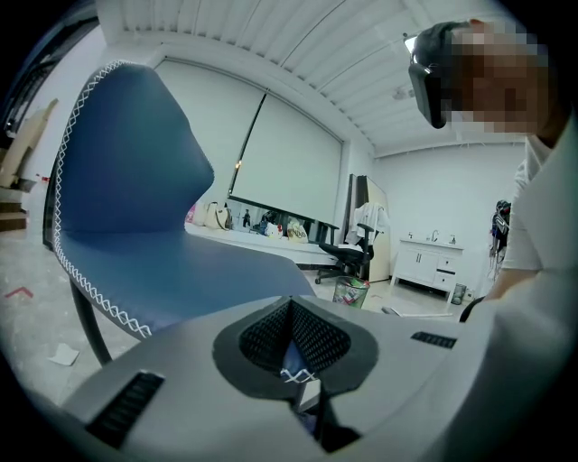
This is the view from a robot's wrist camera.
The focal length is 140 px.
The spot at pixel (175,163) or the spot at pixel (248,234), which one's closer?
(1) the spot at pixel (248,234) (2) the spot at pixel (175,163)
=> 2
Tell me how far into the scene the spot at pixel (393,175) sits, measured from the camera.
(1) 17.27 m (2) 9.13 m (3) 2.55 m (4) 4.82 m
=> 3
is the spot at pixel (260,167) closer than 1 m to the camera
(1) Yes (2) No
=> 2
